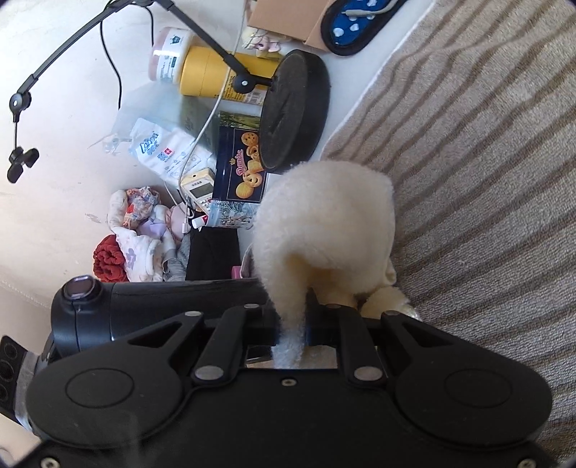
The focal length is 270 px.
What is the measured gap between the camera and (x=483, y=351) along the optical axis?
55 millimetres

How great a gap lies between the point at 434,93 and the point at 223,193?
33.1cm

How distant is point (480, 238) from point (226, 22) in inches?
17.63

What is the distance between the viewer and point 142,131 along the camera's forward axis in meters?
0.292

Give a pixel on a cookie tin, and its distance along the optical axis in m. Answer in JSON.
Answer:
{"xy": [241, 176], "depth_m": 0.395}

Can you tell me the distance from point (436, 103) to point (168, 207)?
27.93 inches

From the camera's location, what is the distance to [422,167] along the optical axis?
139mm

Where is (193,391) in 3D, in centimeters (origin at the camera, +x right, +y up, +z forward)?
(-2.2, -3.5, 4.9)

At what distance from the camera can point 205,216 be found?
457mm

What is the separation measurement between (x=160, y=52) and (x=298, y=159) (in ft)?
0.834

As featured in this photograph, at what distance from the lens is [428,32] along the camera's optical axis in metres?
0.119

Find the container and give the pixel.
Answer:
(162,306)

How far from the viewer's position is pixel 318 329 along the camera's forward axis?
0.282ft

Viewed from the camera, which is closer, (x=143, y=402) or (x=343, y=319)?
(x=143, y=402)

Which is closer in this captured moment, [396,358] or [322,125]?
[396,358]

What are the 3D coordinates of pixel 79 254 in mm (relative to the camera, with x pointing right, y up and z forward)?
(-1009, -100, 986)

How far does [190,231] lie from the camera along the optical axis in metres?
0.573

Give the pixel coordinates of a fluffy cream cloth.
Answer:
(324,223)

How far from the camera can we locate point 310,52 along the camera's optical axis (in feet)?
0.817

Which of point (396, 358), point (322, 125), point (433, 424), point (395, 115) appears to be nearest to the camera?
point (433, 424)
